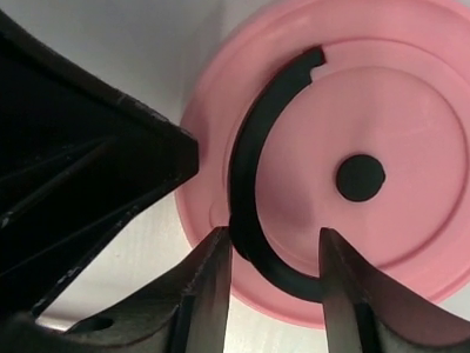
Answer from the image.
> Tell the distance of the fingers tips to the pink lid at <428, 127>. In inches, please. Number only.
2.5
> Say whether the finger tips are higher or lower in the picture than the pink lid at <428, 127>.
lower
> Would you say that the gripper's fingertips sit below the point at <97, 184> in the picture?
yes
